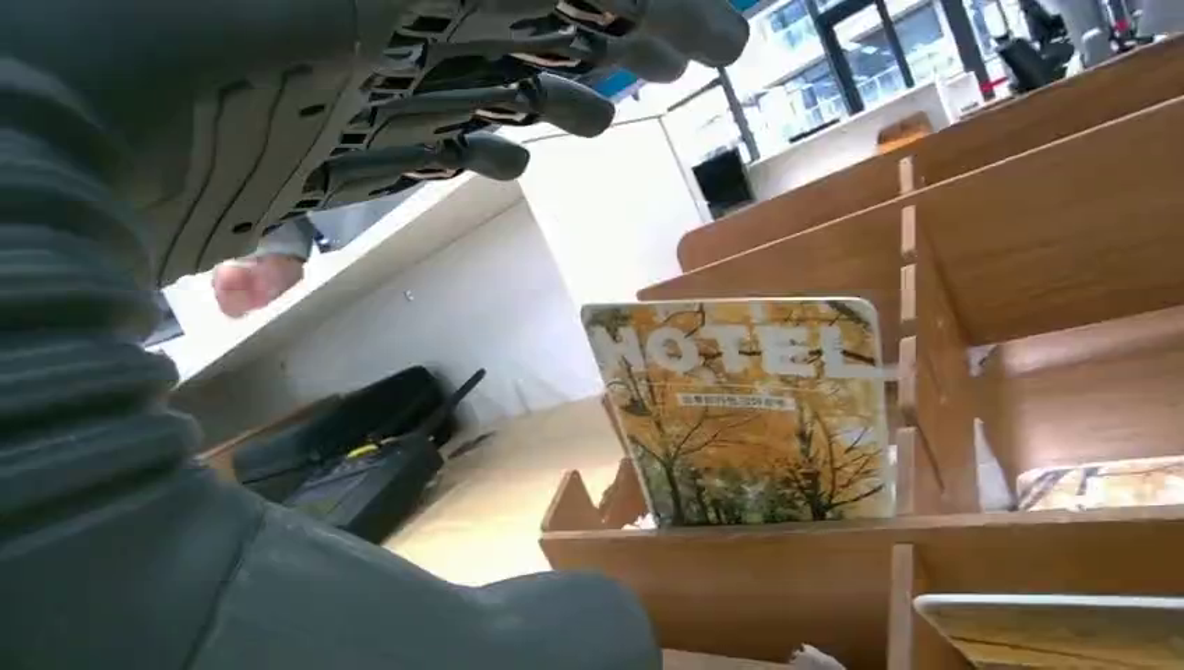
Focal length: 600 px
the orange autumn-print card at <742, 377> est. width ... 0.056 m
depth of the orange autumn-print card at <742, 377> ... 0.120 m
